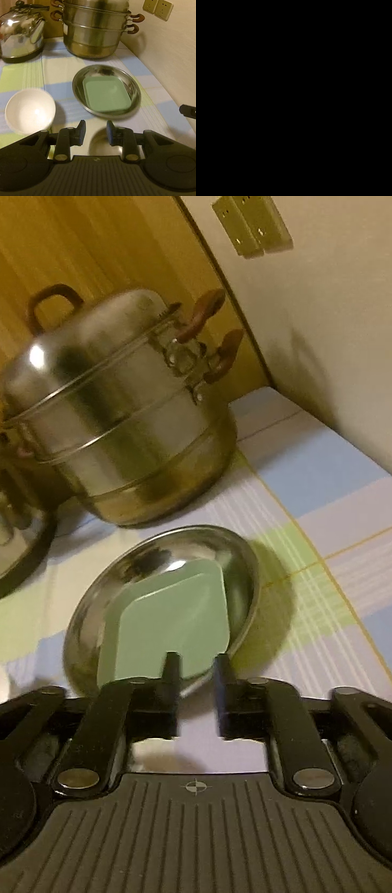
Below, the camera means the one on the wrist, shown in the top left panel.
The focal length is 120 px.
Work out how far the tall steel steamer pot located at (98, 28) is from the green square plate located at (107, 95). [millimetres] 240 millimetres.
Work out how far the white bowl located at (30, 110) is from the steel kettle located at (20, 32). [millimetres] 299 millimetres.
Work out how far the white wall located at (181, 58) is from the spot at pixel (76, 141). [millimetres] 485 millimetres.
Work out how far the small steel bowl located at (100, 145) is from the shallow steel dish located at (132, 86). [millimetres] 220 millimetres.
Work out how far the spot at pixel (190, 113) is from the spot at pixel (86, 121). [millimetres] 254 millimetres.
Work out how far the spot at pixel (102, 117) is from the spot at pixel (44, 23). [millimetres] 354 millimetres.
